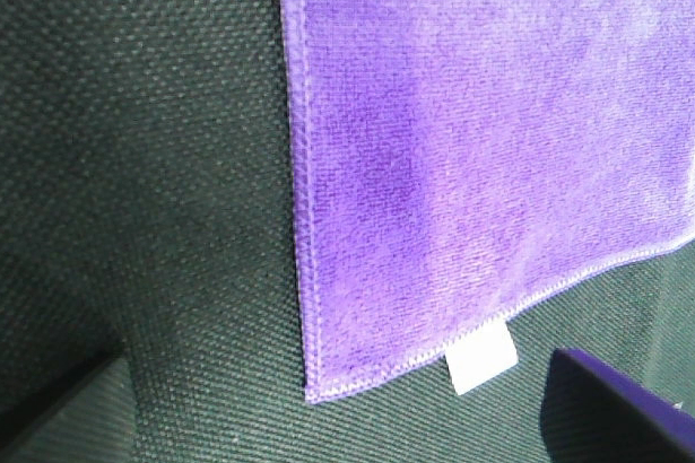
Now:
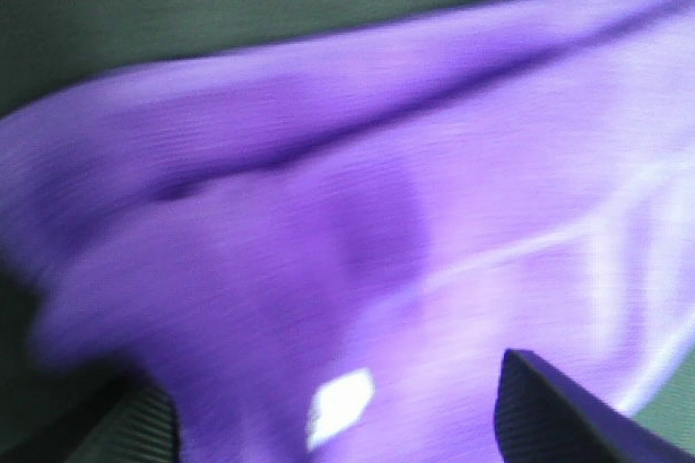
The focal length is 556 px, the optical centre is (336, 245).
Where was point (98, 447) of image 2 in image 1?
on the gripper
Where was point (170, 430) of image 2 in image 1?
on the gripper
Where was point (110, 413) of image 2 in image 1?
on the gripper
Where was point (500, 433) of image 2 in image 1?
on the gripper
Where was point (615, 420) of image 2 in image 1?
on the gripper
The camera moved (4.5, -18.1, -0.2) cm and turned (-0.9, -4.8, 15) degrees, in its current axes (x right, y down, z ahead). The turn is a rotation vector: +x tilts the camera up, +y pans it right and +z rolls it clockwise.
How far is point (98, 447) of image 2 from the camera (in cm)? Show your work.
Same point in image 1: it moves with the camera, so can't triangulate
Depth ≈ 8.2 cm
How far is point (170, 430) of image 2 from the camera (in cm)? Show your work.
Same point in image 1: it moves with the camera, so can't triangulate
Depth ≈ 11.2 cm
